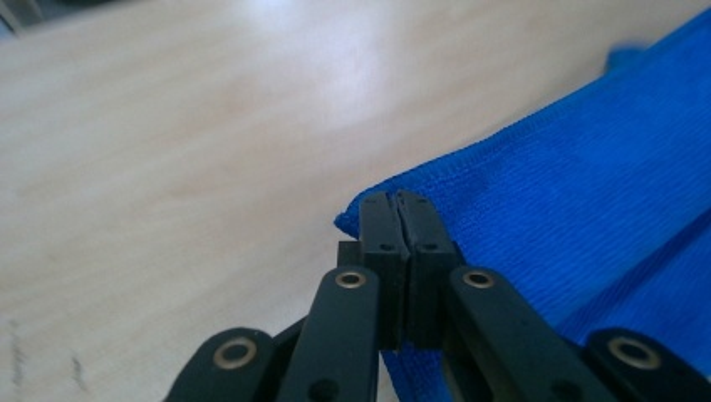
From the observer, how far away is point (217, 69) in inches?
10.49

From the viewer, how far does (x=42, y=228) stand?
0.190 m

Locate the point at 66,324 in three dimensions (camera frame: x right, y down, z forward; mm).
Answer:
(-129, 55, 161)

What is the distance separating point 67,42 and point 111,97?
0.093 metres

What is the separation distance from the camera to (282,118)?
236mm

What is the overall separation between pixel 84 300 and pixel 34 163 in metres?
0.108

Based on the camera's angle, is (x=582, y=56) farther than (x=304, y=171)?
Yes

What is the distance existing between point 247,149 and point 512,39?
221mm

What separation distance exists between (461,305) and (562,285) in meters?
0.090

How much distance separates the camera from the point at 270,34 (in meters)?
0.293

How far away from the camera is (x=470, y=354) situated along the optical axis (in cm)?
6.8

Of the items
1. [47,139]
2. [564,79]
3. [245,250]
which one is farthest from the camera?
[564,79]

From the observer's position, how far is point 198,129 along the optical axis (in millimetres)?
231

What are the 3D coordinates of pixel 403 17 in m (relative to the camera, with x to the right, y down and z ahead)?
(0.040, -0.155, 0.305)

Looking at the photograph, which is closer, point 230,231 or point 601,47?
point 230,231

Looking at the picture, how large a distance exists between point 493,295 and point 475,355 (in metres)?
0.012

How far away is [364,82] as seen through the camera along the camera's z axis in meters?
0.255

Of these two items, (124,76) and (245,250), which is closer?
(245,250)

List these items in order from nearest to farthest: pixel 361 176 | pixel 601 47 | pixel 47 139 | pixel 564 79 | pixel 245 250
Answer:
pixel 245 250 → pixel 361 176 → pixel 47 139 → pixel 564 79 → pixel 601 47

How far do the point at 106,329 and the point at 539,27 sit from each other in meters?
0.353

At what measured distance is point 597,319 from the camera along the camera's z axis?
158 millimetres

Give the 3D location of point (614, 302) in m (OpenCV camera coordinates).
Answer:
(0.116, 0.045, 0.161)

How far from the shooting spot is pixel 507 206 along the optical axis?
0.148 meters
